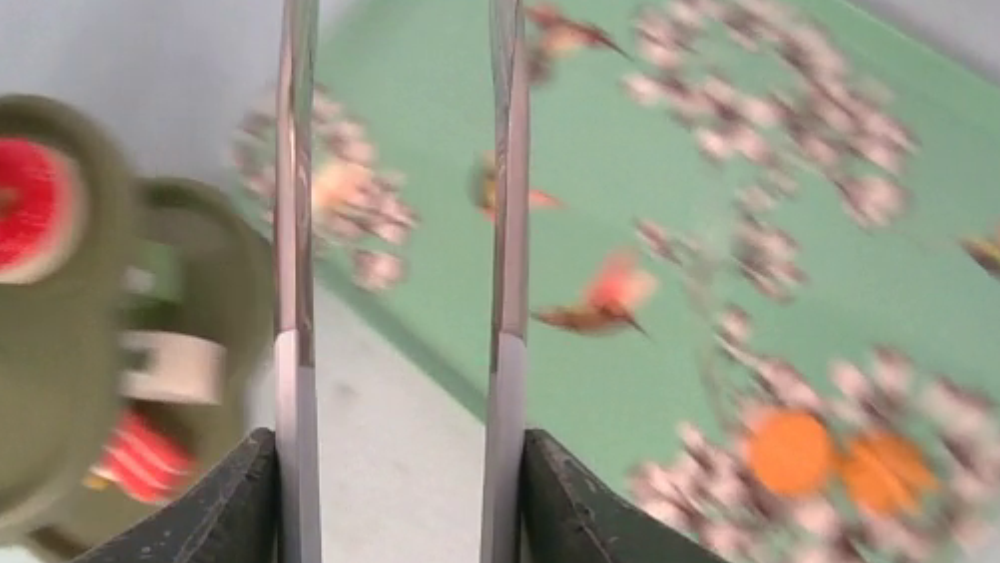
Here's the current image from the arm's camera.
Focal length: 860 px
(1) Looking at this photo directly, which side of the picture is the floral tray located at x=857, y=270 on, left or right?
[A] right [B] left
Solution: A
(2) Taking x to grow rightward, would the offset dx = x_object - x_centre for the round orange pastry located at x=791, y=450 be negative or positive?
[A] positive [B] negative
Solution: A
